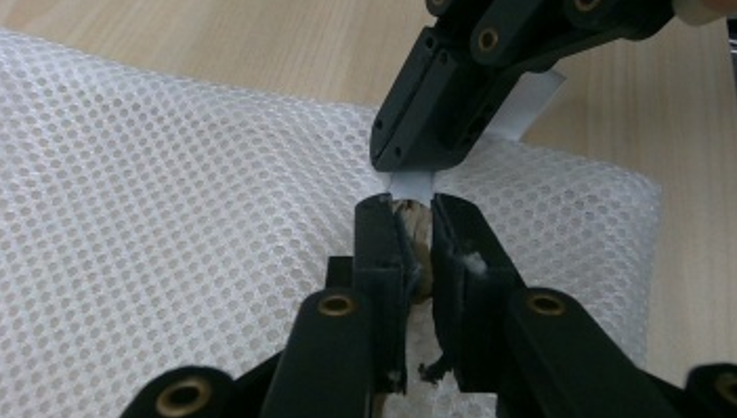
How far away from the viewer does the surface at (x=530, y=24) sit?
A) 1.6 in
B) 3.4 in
B
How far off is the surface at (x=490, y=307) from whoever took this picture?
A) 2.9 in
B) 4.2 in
A
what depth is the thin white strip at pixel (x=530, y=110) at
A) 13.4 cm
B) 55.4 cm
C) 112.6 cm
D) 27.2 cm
A
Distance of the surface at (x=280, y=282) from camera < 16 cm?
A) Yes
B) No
A
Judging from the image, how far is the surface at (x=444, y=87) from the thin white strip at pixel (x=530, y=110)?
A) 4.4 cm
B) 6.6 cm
A
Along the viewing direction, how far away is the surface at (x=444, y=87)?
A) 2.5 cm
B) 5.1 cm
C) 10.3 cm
C
